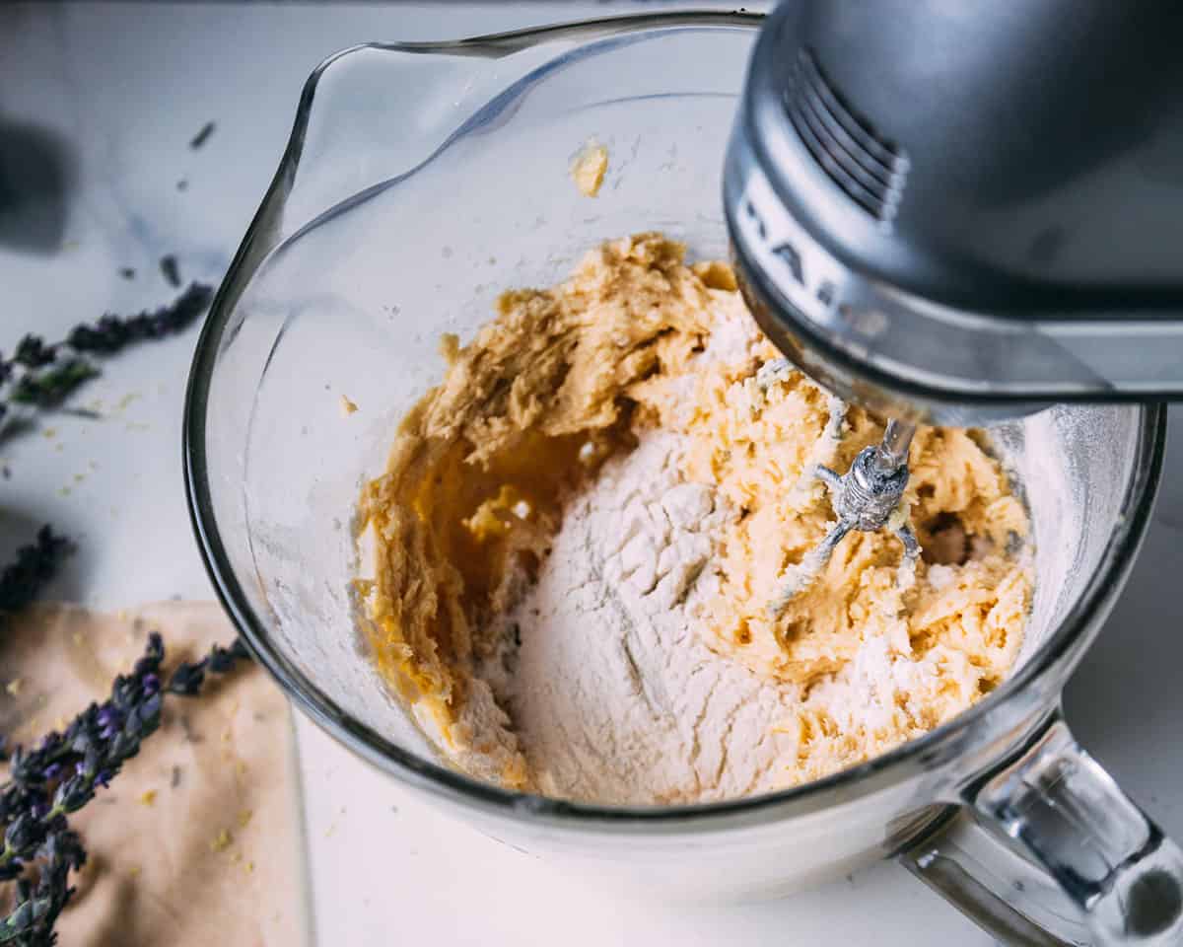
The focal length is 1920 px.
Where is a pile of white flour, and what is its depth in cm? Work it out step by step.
Pixel: (635, 651)
Edge pixels: (614, 460), (657, 800)
Size in the image = √((657 - 614)² + (800 - 460)²) = 343 px
Actual size ≈ 8.8 cm
Distance = focal length × actual size / size in the image = 1920 × 8.8 / 343 = 49.3 cm
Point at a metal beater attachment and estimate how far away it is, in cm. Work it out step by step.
Pixel: (862, 508)
Edge pixels: (776, 615), (913, 425)
Size in the image = √((913 - 776)² + (615 - 425)²) = 234 px
Actual size ≈ 5.5 cm
Distance = focal length × actual size / size in the image = 1920 × 5.5 / 234 = 45.1 cm
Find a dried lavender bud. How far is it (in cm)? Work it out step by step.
Pixel: (141, 324)
Edge pixels: (71, 347), (212, 296)
Size in the image = √((212 - 71)² + (347 - 296)²) = 150 px
Actual size ≈ 4.7 cm
Distance = focal length × actual size / size in the image = 1920 × 4.7 / 150 = 60.2 cm
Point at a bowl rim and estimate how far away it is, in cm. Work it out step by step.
Pixel: (551, 807)
Edge pixels: (196, 360), (999, 722)
Size in the image = √((999 - 196)² + (722 - 360)²) = 881 px
Actual size ≈ 18.4 cm
Distance = focal length × actual size / size in the image = 1920 × 18.4 / 881 = 40.1 cm
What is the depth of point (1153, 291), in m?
0.338
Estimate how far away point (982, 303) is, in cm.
33.5
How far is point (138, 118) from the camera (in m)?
0.652
